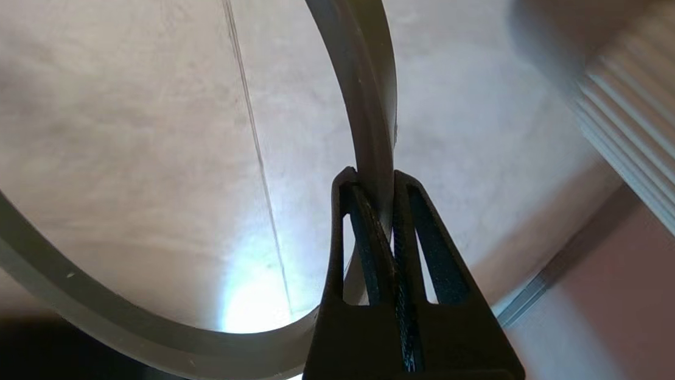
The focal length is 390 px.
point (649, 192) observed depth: 220mm
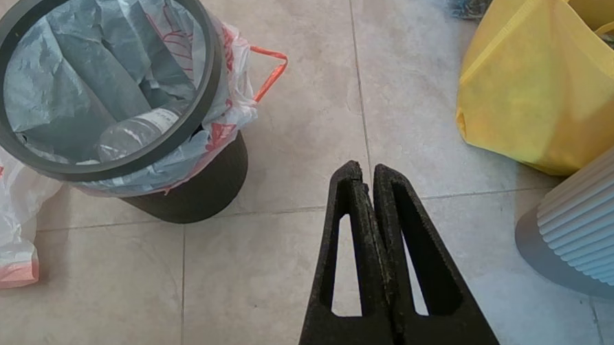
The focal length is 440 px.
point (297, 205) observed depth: 717mm
